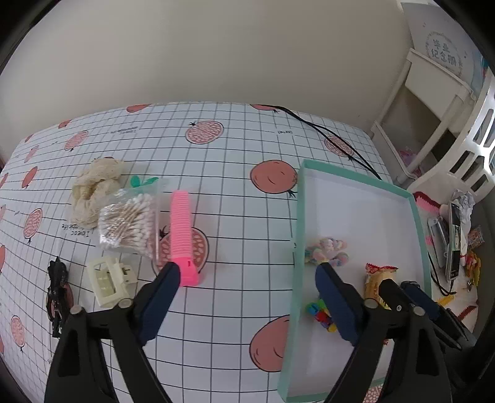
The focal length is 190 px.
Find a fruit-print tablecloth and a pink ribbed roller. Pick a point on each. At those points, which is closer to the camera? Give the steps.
Fruit-print tablecloth: pixel (235, 174), depth ≈ 25.9 cm
Pink ribbed roller: pixel (182, 236), depth ≈ 18.3 cm
Comparison: 18.3 < 25.9
Closer to the camera: pink ribbed roller
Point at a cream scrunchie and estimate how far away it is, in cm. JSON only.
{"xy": [93, 192], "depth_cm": 20.3}
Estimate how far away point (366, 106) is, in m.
0.392
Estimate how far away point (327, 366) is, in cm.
14.4
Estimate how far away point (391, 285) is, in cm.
11.8
